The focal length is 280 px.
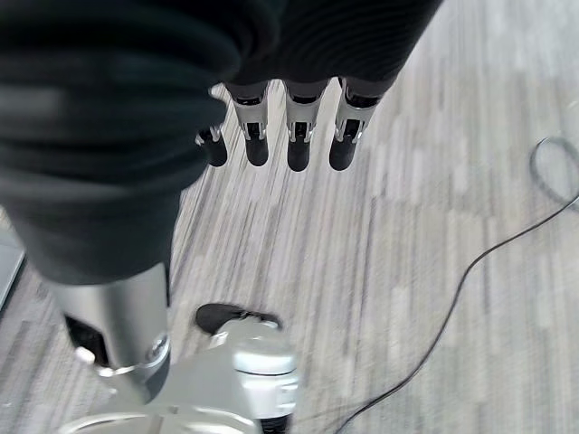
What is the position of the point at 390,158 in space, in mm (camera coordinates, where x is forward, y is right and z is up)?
(715, 289, 183)

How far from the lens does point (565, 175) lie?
697 mm

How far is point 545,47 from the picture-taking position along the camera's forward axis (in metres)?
0.813

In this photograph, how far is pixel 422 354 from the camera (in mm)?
582

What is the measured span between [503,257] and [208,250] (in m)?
0.667

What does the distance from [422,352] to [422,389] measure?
6.8 cm

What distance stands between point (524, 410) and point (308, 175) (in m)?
0.653

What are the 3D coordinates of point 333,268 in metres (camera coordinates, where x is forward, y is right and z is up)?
(0.637, 0.130, -0.082)

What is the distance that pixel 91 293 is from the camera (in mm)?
64

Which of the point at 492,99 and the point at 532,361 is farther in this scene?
the point at 492,99

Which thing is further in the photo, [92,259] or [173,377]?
[173,377]

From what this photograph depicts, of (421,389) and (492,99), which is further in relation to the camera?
(492,99)

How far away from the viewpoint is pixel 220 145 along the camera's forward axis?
0.162m

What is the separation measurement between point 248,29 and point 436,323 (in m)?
0.682

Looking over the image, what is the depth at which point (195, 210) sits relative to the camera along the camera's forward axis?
675 mm

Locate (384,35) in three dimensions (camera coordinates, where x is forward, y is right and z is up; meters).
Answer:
(0.071, 0.027, 0.049)

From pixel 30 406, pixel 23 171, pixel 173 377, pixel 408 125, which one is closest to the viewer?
pixel 23 171

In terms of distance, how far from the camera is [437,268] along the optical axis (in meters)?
0.636

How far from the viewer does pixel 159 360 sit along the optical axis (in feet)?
0.269

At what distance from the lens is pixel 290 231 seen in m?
0.661

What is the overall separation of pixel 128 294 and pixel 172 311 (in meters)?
0.592

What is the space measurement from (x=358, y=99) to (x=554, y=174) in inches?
34.26

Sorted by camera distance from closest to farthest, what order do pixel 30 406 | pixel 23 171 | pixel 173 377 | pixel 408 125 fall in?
pixel 23 171 < pixel 173 377 < pixel 30 406 < pixel 408 125
